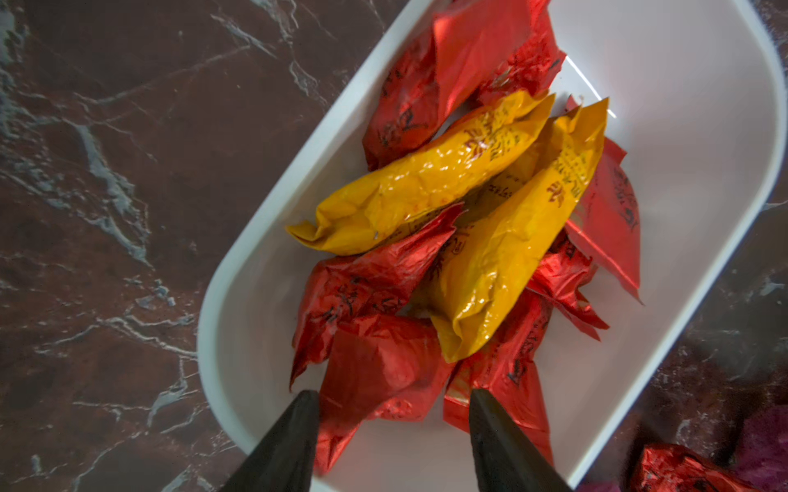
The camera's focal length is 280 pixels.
<question>Out of reach or not: with a 0.06 m straight-line reach from the fingertips, is the red tea bag seen at (367, 284) out of reach? True or false?</question>
<answer>False.</answer>
<question>In this photo, is the white storage box seen at (682, 62) on the right or the left side of the gripper?</question>
<answer>Right.</answer>
<question>Where is the white storage box seen at (682, 62) vertically in the frame compared to the red tea bag seen at (367, 284), up or down?</question>
<answer>Up.</answer>
